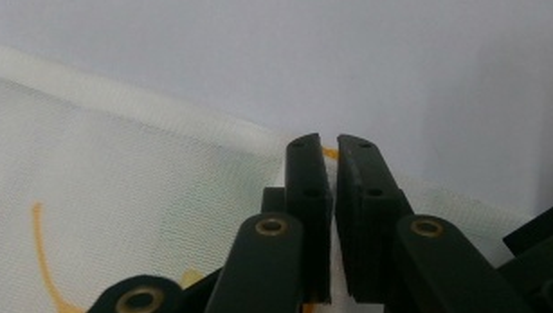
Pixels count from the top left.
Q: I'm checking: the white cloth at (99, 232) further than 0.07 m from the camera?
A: Yes
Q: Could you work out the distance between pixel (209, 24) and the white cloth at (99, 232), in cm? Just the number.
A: 7.6
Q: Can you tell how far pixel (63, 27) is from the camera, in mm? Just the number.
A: 131
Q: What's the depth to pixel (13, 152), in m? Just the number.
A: 0.111
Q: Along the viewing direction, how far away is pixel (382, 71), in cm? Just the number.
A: 13.3
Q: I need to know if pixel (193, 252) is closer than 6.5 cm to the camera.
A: No
